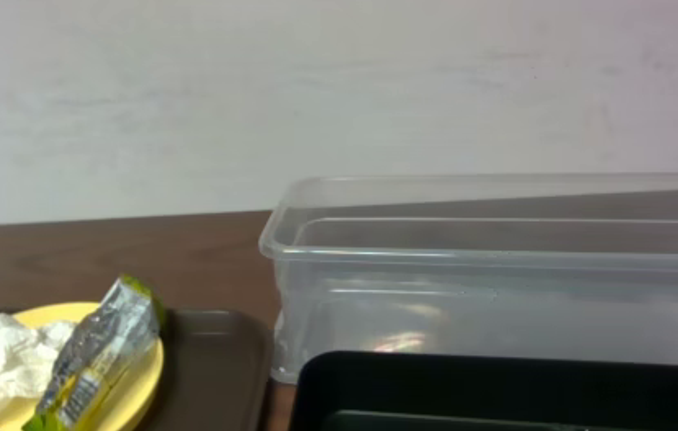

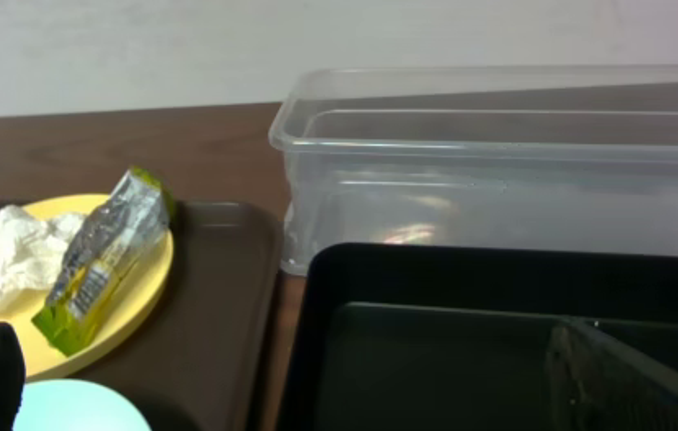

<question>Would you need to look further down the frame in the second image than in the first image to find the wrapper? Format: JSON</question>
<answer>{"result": "no"}</answer>
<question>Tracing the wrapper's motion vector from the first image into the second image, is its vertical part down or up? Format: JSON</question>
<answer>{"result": "up"}</answer>
